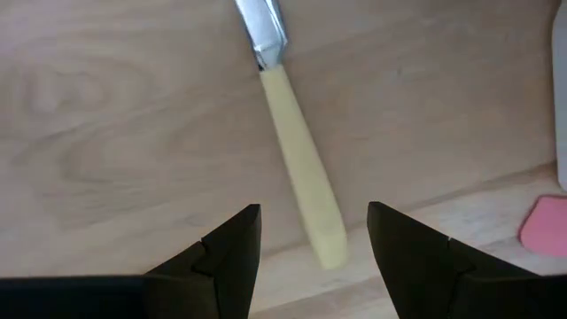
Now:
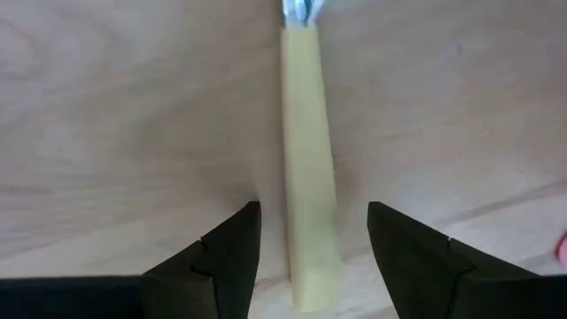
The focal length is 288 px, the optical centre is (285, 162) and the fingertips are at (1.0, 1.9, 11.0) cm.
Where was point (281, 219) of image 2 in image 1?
[291, 195]
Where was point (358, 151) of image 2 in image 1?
[338, 150]
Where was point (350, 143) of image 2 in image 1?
[331, 144]
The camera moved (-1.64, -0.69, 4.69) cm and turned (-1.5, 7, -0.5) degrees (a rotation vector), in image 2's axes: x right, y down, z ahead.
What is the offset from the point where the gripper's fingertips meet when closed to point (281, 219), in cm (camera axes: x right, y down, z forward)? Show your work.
Match in image 1: (291, 195)
Lens distortion: small
Corrected for the turn = (291, 195) rotated by (1.5, -7, 0.5) degrees = (255, 187)
Disparity in y = 187 − 219 = -32 px
Pixels from centre = 187 − 162 = 25 px
Depth = (focal length × move down − pixels from centre × move ahead) ÷ disparity = (288 × (-0.69) − 25 × 4.69) ÷ (-32) = (-198.72 − 117.25) ÷ (-32) = -315.97 ÷ (-32) = 9.9 cm
Right of the camera = (x − centre x) × depth ÷ focal length = (281 − 285) × 9.9 ÷ 288 = -0.1 cm
Down from the camera = (y − centre y) × depth ÷ focal length = (219 − 162) × 9.9 ÷ 288 = 2.0 cm
From the fingertips = (right, down, depth) − fingertips = (-0.1, 2.0, 9.9) − (1.0, 1.9, 11.0) = (-1.1, 0.1, -1.1) cm
Between the fingers? yes
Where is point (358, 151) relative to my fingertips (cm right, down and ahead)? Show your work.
Match in image 1: (338, 150)
Lens distortion: small
Corrected for the turn = (338, 150) rotated by (1.5, -7, 0.5) degrees = (302, 143)
Disparity in x = 302 − 358 = -56 px
Pixels from centre = 302 − 285 = 17 px
Depth = (focal length × move right − pixels from centre × move ahead) ÷ disparity = (288 × (-1.64) − 17 × 4.69) ÷ (-56) = (-472.32 − 79.73) ÷ (-56) = -552.05 ÷ (-56) = 9.9 cm
Right of the camera = (x − centre x) × depth ÷ focal length = (358 − 285) × 9.9 ÷ 288 = 2.5 cm
Down from the camera = (y − centre y) × depth ÷ focal length = (151 − 162) × 9.9 ÷ 288 = -0.4 cm
From the fingertips = (right, down, depth) − fingertips = (2.5, -0.4, 9.9) − (1.0, 1.9, 11.0) = (1.5, -2.3, -1.1) cm
Between the fingers? no
